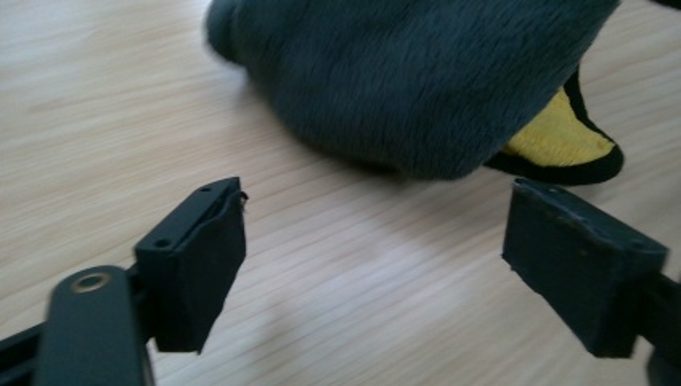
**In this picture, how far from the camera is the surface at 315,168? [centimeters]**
17 cm, roughly.

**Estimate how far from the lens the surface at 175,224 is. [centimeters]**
Estimated at 7 cm.

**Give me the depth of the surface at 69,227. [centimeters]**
Around 15 cm.

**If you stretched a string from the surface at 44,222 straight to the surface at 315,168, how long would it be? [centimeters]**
12 cm

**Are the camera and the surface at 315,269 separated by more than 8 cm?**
Yes.

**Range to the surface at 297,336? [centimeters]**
The surface at 297,336 sits about 12 cm away.

